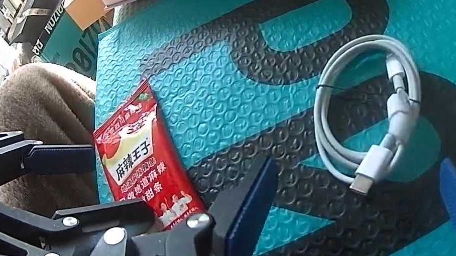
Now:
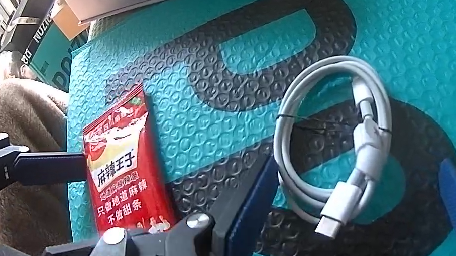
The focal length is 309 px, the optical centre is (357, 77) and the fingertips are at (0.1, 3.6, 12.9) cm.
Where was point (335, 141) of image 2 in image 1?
[376, 109]
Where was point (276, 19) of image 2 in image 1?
[312, 2]
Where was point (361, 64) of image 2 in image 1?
[395, 42]
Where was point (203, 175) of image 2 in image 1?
[249, 144]
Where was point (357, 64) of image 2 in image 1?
[391, 42]
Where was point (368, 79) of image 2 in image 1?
[400, 56]
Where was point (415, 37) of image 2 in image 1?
[442, 19]
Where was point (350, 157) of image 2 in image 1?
[388, 123]
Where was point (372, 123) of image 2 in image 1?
[404, 94]
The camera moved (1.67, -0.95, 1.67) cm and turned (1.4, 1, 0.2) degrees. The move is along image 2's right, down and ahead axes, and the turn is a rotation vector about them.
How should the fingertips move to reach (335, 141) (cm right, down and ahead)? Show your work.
Same point in image 1: (376, 109)
Lens distortion: small
With the camera's turn undone = (376, 109) rotated by (-1.4, -1, -0.2) degrees = (371, 117)
Disparity in x = 371 − 335 = 36 px
Pixels from centre = 371 − 357 = 14 px
Depth = (focal length × move right − pixels from centre × move ahead) / disparity = (309 × 1.67 − 14 × 1.67) / 36 = (516.03 − 23.38) / 36 = 492.65 / 36 = 13.7 cm
Right of the camera = (x − centre x) × depth / focal length = (335 − 357) × 13.7 / 309 = -1.0 cm
Down from the camera = (y − centre y) × depth / focal length = (141 − 77) × 13.7 / 309 = 2.8 cm
Offset = (right, down, depth) − fingertips = (-1.0, 2.8, 13.7) − (0.1, 3.6, 12.9) = (-1.1, -0.8, 0.8) cm
Between the fingers? maybe
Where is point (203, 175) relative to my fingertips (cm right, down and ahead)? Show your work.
Same point in image 1: (249, 144)
Lens distortion: too large to triangulate
Depth ≈ 13.0 cm
Right of the camera ≈ -7.4 cm
Down from the camera ≈ 4.7 cm
Offset = (right, down, depth) − fingertips = (-7.4, 4.7, 13.0) − (0.1, 3.6, 12.9) = (-7.5, 1.1, 0.1) cm
Between the fingers? no
